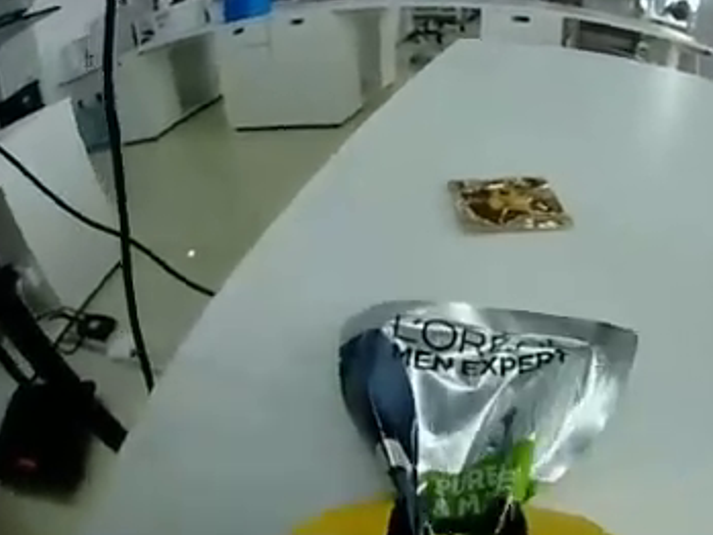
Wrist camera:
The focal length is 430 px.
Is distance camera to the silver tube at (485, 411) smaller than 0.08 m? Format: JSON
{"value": false}
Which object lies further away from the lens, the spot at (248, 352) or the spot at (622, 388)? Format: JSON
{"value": "spot at (248, 352)"}
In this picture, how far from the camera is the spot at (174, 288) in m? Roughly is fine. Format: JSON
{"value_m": 1.49}
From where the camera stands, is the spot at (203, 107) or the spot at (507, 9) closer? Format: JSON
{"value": "spot at (507, 9)"}
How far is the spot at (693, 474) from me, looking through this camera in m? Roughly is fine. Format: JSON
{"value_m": 0.10}
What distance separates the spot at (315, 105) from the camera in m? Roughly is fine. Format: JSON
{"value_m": 2.48}
